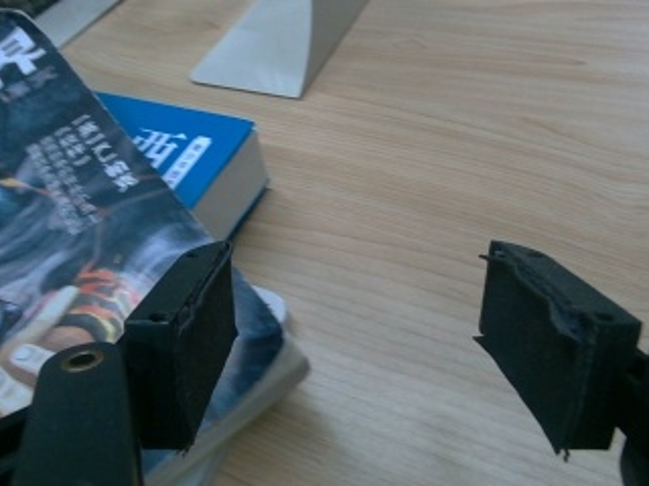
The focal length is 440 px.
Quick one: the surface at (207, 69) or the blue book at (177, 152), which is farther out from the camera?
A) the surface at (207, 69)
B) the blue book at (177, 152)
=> A
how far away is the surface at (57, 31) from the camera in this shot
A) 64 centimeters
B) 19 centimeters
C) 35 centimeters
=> C
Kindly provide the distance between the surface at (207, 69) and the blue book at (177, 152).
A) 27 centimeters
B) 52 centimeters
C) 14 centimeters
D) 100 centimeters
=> C
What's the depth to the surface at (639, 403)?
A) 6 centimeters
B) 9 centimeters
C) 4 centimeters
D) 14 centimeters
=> A
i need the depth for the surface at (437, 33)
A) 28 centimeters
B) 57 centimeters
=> A
